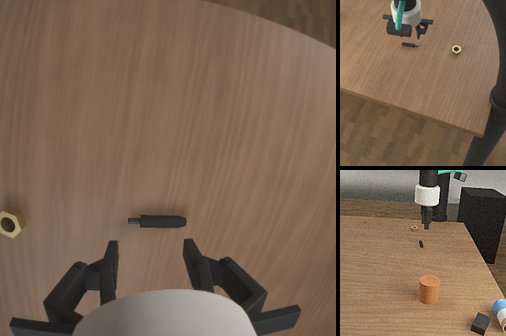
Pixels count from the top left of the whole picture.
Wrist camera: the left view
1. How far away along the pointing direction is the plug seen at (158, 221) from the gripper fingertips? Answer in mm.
Around 55 millimeters to go.
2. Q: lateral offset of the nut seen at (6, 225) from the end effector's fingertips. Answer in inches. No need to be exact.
5 inches to the left to line up with the nut seen at (6, 225).
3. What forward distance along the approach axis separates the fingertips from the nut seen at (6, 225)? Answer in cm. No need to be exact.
Something like 7 centimeters.
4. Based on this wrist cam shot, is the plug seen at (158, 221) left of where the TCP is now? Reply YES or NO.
NO
